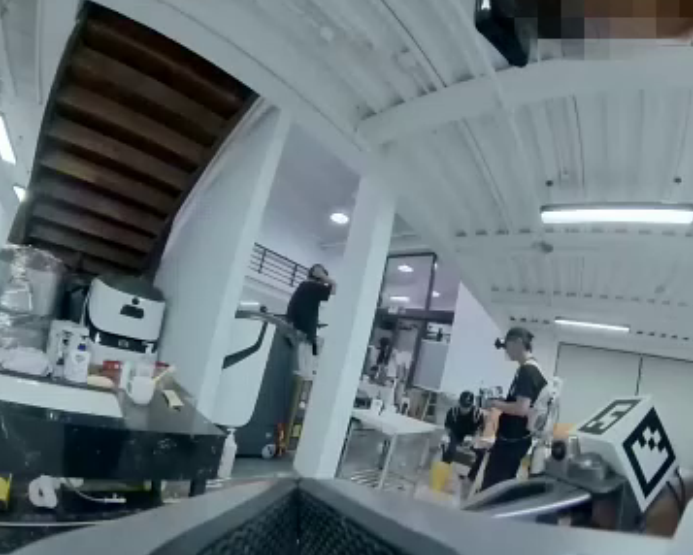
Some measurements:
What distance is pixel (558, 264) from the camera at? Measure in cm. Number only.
356.4
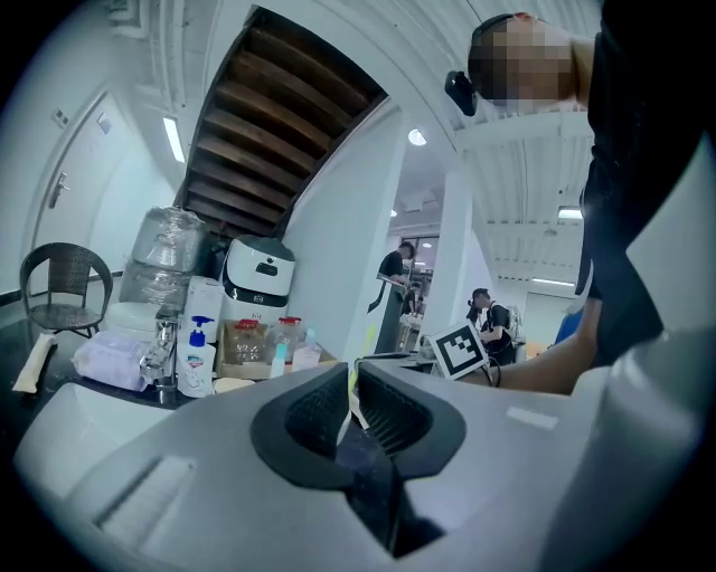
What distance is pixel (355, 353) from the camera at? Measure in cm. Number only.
90.9
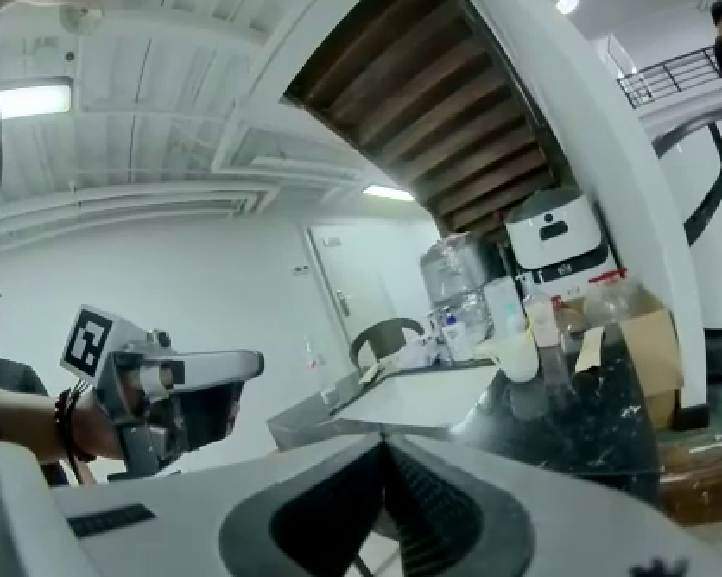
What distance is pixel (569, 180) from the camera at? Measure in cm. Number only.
193.1
